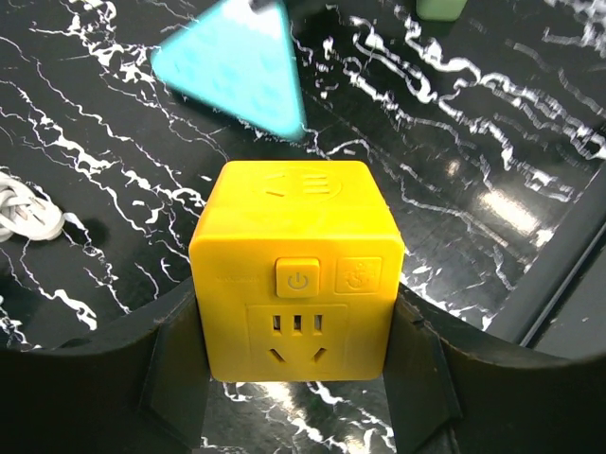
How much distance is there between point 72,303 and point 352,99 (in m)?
0.330

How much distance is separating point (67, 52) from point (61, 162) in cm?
12.0

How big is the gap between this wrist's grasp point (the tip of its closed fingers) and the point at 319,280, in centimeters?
4.8

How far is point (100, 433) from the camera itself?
62mm

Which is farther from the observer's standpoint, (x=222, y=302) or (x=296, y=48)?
(x=296, y=48)

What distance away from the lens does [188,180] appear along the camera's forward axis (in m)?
0.356

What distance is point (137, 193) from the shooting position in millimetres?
354

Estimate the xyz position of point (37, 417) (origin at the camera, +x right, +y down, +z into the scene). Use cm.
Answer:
(-3.5, 2.5, 4.8)

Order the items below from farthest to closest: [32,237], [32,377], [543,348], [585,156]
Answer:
[585,156], [543,348], [32,237], [32,377]

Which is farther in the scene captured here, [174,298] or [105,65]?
[105,65]

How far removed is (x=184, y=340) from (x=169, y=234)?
0.885ft

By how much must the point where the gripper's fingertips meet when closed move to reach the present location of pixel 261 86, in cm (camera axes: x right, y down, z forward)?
(-3.5, -14.5, 17.2)

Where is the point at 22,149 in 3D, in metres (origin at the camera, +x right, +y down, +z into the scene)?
(-0.281, -0.080, 0.363)

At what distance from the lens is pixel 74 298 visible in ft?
1.111

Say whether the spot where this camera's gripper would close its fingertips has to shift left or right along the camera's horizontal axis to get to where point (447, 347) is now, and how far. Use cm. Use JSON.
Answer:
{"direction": "right", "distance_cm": 3.2}

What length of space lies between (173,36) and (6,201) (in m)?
0.227

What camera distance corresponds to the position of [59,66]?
37.7 cm

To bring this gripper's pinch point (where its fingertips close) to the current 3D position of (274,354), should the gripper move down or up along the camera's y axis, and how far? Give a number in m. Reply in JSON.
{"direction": "down", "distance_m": 0.021}

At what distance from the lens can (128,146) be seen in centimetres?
36.2

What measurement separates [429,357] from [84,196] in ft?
1.205

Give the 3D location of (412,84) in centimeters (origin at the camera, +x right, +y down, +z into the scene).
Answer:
(10.9, -14.7, 37.0)

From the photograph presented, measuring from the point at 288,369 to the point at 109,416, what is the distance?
0.067 meters

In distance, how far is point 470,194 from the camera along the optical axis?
1.155ft

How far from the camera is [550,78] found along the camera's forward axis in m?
0.371

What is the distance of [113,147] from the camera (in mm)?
362

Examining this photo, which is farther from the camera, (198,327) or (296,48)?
(296,48)

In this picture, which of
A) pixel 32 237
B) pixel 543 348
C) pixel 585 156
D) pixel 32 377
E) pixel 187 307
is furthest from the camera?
pixel 585 156
